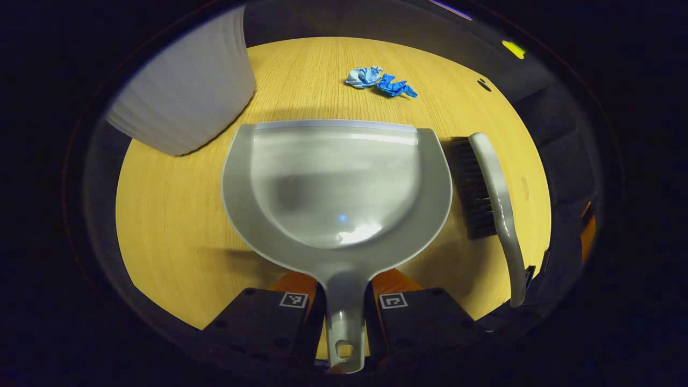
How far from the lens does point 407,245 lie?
0.395 feet

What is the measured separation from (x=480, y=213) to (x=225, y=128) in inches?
12.44

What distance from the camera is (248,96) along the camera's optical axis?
0.146 metres

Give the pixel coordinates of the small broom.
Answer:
[497,199]

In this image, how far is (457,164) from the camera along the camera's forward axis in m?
0.165

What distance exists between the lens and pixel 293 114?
0.163 m

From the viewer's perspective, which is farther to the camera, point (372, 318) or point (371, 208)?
point (371, 208)

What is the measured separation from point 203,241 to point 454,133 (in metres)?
0.339

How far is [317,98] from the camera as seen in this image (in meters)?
0.168

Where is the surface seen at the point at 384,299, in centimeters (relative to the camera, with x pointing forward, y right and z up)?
(7.0, 2.0, -5.8)

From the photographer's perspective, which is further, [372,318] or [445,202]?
[445,202]

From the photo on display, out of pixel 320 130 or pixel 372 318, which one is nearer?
pixel 372 318

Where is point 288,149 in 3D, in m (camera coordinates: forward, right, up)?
(0.151, -0.052, 0.051)

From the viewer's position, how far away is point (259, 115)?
0.524 ft

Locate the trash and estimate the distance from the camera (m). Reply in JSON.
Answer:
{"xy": [380, 83], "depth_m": 0.155}

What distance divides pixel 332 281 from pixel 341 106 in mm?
192

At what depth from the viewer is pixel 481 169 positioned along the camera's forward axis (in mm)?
132

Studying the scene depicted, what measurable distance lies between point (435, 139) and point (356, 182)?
9.4 centimetres

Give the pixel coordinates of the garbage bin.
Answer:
(185, 102)

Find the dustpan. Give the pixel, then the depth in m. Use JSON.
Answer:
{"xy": [336, 183], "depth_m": 0.153}

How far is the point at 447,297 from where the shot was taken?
6.2 centimetres
